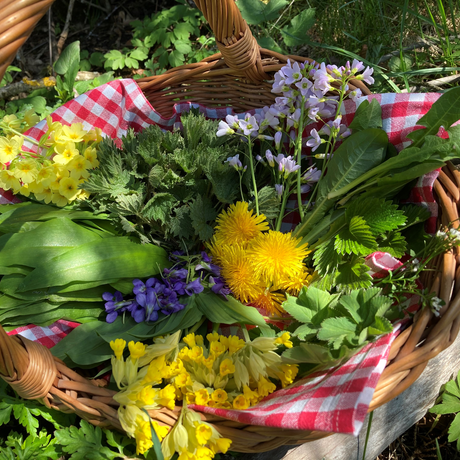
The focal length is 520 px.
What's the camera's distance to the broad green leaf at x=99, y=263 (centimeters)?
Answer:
~34.6 cm
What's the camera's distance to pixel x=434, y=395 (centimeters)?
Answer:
~34.9 cm
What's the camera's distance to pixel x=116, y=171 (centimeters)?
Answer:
~36.8 cm
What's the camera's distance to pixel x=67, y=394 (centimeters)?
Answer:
~28.7 cm
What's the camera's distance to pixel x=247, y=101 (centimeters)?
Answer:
~43.8 cm
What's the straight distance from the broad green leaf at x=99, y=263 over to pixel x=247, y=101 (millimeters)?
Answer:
~192 mm
